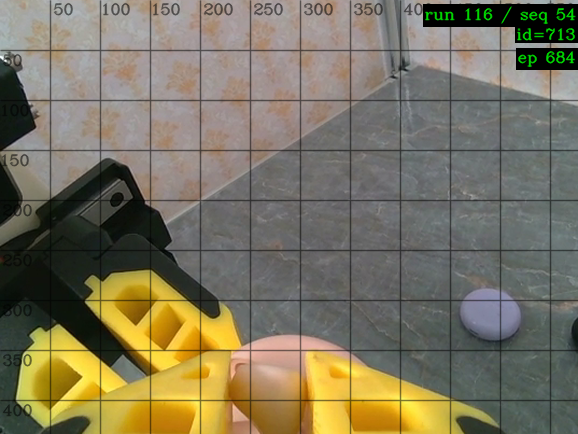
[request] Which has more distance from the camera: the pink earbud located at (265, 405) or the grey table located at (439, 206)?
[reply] the grey table
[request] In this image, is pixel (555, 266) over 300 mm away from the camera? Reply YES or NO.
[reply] YES
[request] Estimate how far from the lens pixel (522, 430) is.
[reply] 328 mm
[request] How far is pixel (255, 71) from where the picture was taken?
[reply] 704 mm
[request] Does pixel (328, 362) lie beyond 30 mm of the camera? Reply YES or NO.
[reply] YES
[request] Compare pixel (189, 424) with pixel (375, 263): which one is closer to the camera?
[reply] pixel (189, 424)
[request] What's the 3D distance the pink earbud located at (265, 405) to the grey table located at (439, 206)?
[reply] 475 mm
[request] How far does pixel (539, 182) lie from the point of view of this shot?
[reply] 499 mm
